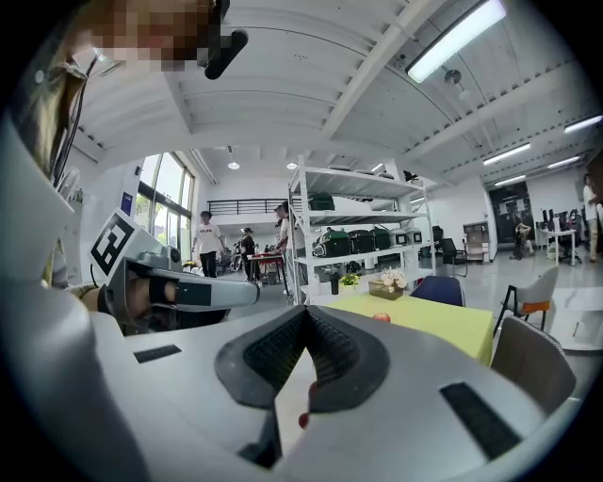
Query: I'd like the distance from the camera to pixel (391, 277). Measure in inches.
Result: About 29.9 in.
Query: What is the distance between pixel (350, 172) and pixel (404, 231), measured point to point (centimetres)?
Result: Around 113.9 cm.
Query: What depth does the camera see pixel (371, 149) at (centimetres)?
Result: Approximately 216.6 cm.
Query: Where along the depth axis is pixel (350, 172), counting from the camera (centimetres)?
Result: Close to 136.6 cm.
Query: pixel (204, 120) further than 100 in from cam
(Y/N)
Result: N.
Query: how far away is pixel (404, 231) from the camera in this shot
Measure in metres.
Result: Roughly 1.734 m from the viewpoint.
